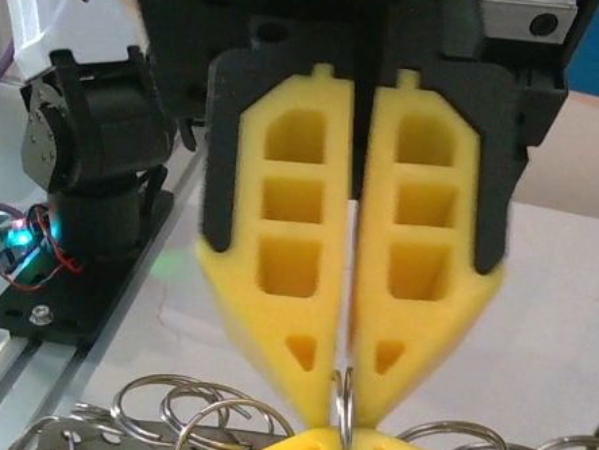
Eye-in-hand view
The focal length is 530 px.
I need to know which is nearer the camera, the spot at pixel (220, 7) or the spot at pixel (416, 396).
The spot at pixel (220, 7)

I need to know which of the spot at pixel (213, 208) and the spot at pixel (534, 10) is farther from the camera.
The spot at pixel (534, 10)

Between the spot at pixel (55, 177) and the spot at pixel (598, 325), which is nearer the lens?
The spot at pixel (55, 177)

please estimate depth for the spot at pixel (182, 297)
15.7 inches

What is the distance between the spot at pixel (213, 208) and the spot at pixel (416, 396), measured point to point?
11.7 inches

